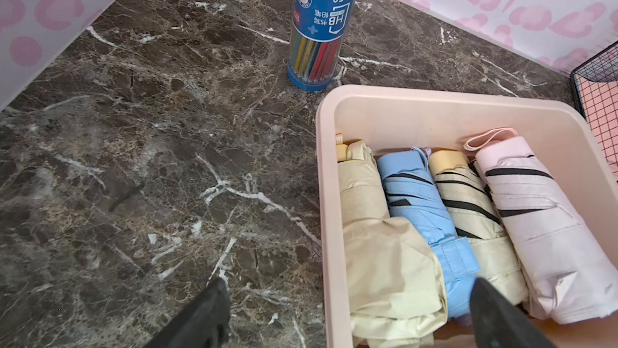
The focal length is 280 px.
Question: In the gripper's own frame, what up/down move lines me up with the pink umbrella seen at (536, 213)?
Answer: 9.1 cm down

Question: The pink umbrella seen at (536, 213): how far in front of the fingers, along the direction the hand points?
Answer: 13.8 cm

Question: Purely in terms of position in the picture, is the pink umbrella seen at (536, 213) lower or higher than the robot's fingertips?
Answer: Higher

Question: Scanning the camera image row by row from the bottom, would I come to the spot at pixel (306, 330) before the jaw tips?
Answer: Yes

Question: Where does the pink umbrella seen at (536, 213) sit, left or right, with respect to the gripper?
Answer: Right

